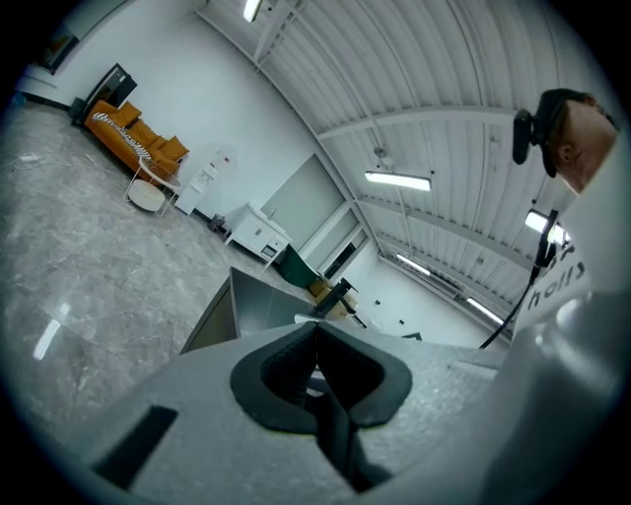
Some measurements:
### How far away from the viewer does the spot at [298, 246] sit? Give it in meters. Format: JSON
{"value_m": 3.76}

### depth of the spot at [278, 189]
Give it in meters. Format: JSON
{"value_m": 2.86}

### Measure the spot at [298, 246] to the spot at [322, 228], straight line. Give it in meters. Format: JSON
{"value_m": 0.79}

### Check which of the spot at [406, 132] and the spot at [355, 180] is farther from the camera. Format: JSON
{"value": "spot at [355, 180]"}

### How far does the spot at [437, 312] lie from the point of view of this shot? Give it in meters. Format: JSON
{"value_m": 3.65}

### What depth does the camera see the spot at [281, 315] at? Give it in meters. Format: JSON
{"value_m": 0.36}

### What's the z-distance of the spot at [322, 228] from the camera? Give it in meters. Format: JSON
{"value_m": 3.84}

